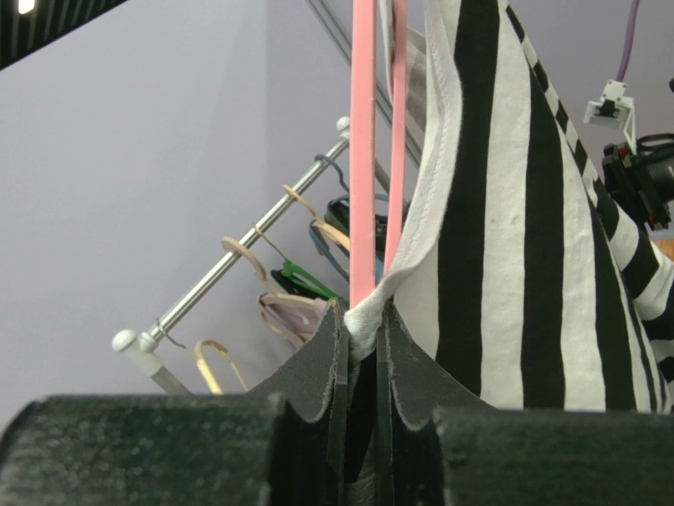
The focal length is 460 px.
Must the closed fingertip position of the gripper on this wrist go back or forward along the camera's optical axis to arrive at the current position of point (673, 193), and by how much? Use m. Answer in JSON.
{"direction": "forward", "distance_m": 0.293}

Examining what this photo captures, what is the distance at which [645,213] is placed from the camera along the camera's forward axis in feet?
1.49

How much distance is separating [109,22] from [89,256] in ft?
1.32

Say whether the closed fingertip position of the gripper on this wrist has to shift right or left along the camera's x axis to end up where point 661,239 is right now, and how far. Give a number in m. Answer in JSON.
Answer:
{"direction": "right", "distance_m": 0.657}

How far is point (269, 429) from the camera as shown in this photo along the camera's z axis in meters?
0.03

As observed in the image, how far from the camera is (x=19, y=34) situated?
2.99m

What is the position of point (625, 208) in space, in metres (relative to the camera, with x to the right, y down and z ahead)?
(0.302, -0.047, 0.455)

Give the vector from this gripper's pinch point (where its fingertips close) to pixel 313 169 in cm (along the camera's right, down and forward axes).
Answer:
(-4.6, -15.3, 58.7)

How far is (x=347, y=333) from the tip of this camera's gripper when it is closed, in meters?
0.03

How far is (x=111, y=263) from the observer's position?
2.573 ft

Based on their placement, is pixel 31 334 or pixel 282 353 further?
pixel 282 353

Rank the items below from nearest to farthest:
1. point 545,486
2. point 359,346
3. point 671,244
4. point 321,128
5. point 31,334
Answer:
point 545,486, point 359,346, point 31,334, point 671,244, point 321,128

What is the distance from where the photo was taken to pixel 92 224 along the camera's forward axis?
2.533 feet

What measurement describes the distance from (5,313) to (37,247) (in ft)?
0.35

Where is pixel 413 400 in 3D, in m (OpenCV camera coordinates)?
(0.013, 0.025, 0.076)

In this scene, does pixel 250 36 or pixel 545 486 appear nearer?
pixel 545 486

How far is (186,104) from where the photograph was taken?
87.3 cm

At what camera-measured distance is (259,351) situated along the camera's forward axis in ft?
3.04

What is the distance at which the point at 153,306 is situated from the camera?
2.684 feet

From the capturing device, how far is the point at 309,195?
93.1cm

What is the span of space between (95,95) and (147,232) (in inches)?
9.47

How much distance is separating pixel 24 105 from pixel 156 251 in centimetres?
29.1

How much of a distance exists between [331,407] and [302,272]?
0.64m

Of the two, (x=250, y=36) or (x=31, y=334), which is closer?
(x=31, y=334)

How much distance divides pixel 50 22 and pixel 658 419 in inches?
152.60

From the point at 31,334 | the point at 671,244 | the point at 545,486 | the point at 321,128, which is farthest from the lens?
the point at 321,128

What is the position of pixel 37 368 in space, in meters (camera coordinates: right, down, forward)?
(-0.454, 0.176, 0.716)
